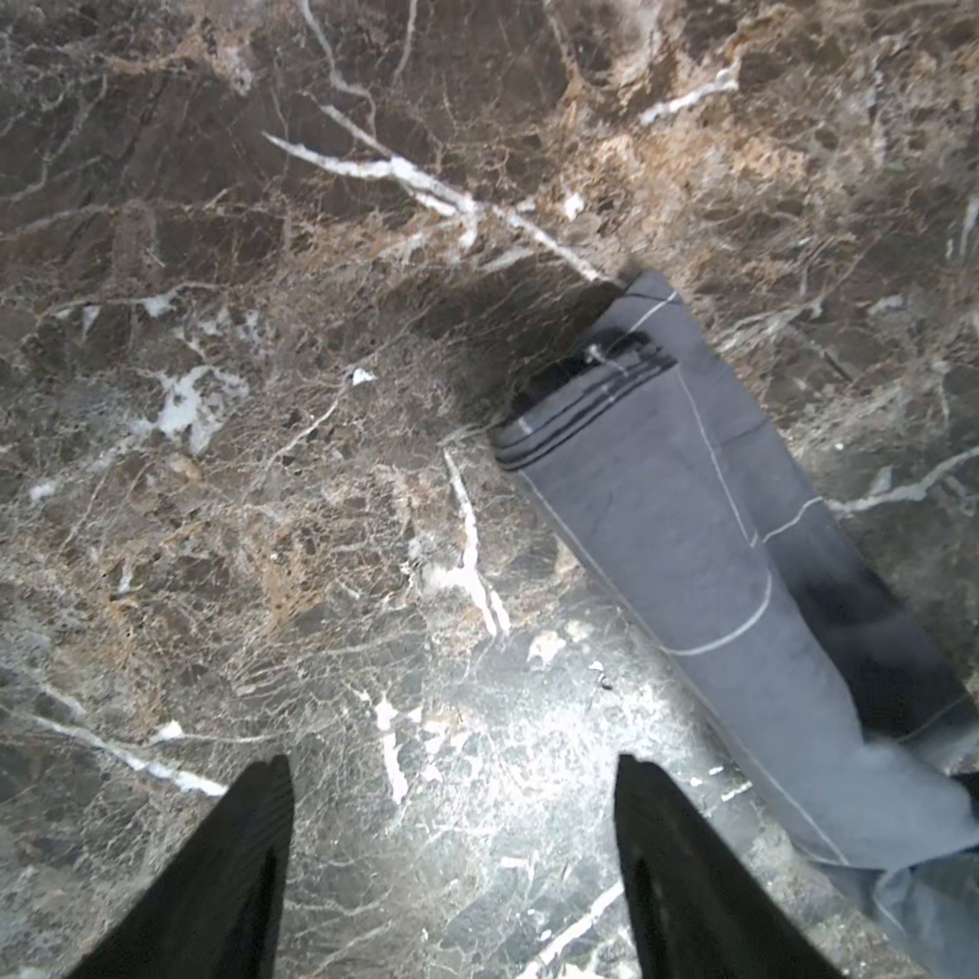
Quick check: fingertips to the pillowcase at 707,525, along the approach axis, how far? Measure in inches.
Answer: 3.0 inches.
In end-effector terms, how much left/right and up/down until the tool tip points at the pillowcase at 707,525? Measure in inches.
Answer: 2.8 inches to the right, then 0.1 inches up.
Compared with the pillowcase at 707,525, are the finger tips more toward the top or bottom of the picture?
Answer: Bottom.
